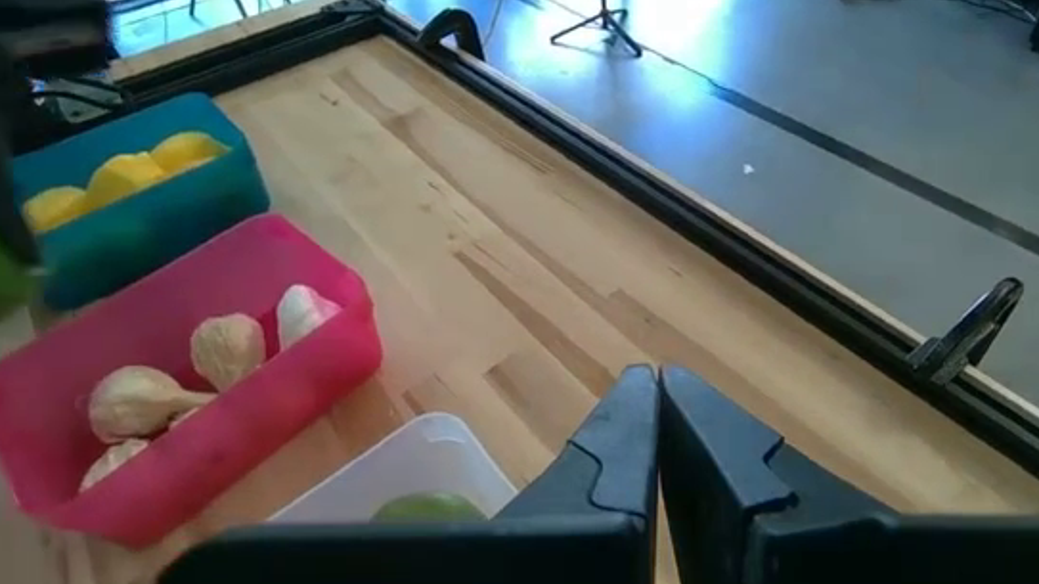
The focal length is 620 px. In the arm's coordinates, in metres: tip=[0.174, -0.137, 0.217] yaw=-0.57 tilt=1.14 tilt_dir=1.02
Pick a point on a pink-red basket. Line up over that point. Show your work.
Pink-red basket: pixel (175, 389)
Spot straight below the gripper: below the picture
Error right in the picture ≈ -0.281 m
Error up in the picture ≈ 0.150 m
Picture right, in the arm's axes = (cos(yaw), sin(yaw)) = (cos(-0.57), sin(-0.57)) = (0.842, -0.540)
Picture up, in the arm's axes = (-sin(yaw), cos(yaw)) = (0.540, 0.842)
Move = error right × picture right + error up × picture up = -0.281 × (0.842, -0.540) + 0.150 × (0.540, 0.842) = (-0.156, 0.278) m
Target = tip + move = (0.174, -0.137) + (-0.156, 0.278) = (0.018, 0.141) m
Distance to move = √((-0.156)² + 0.278²) = 0.319 m
Lined up already (within 0.02 m)? 0.319 ≥ 0.02, so no
